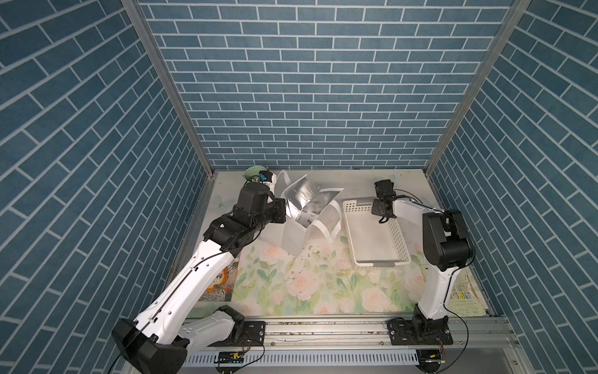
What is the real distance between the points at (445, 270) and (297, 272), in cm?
51.9
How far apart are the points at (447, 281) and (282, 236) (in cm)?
54.3
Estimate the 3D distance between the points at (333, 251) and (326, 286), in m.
0.141
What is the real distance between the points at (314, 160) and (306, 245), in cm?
47.5
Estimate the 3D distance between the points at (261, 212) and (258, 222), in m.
0.027
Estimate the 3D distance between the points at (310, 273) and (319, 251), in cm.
9.8
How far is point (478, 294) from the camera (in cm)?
83.9
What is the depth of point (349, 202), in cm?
101.3
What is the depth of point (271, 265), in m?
0.904
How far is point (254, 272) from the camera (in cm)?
88.6
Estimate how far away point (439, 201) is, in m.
1.178
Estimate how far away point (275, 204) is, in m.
0.633
